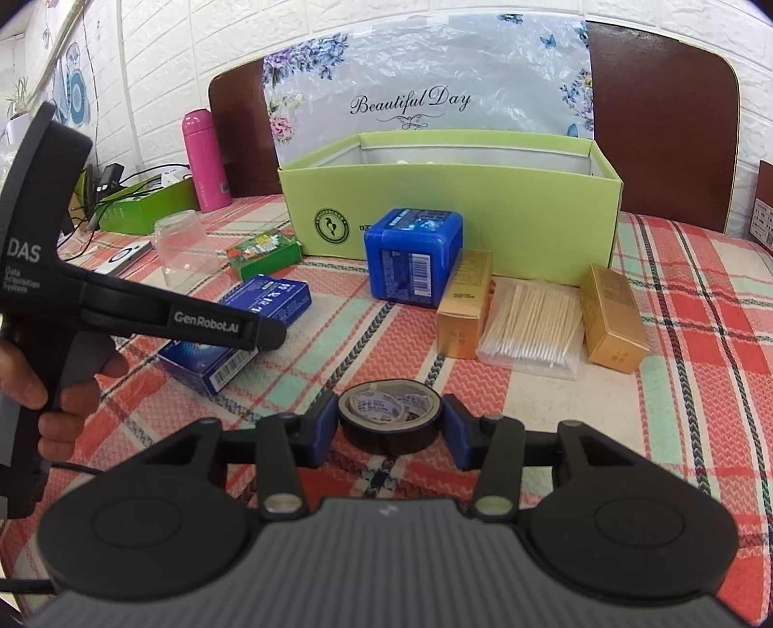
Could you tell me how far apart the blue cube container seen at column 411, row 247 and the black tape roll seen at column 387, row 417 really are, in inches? 5.0
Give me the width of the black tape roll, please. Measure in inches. 1.4
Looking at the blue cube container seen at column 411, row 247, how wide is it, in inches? 2.4
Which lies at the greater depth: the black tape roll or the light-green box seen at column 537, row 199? light-green box
